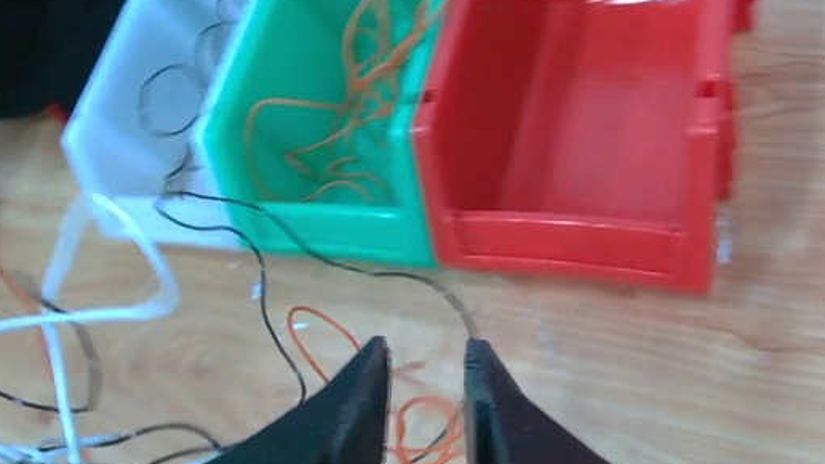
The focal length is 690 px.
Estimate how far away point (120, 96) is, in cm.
42.1
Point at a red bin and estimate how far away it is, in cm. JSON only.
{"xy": [574, 130], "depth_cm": 34.5}
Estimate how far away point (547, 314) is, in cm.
31.7
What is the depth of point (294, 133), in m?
0.38
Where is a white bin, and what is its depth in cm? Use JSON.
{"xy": [131, 133], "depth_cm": 42.9}
